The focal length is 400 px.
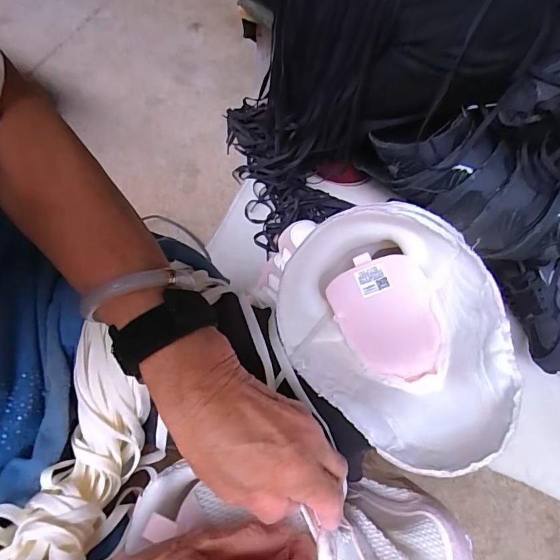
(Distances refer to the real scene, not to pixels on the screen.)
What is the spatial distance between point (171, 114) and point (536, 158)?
0.694 meters

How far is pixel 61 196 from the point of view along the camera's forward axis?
0.723ft

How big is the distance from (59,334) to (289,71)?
0.539 m

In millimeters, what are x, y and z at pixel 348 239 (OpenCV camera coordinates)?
(60, -35, 352)

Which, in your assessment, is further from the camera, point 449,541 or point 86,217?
point 449,541

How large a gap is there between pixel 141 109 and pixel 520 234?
78.0cm

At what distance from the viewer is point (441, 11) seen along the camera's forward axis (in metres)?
0.473

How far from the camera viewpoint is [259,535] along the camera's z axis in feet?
0.790

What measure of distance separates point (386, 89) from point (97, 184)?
0.451 metres

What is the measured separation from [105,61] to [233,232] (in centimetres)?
59.0

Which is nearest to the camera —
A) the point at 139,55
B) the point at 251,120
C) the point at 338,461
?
the point at 338,461

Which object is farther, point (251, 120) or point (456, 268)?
point (251, 120)

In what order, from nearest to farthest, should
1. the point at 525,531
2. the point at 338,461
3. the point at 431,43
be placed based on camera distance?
the point at 338,461 < the point at 431,43 < the point at 525,531

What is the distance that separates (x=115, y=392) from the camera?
30.0 centimetres

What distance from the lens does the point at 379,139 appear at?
2.050 ft

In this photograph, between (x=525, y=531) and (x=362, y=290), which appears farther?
(x=525, y=531)

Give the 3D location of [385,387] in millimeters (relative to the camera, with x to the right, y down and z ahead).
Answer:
(77, 78, 295)

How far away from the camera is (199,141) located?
84.1cm

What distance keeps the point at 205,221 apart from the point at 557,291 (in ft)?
1.977

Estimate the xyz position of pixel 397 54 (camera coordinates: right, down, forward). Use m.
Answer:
(0.147, -0.281, 0.503)

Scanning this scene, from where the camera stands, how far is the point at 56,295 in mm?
320

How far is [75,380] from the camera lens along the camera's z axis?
301 mm

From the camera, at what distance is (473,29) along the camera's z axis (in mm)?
450
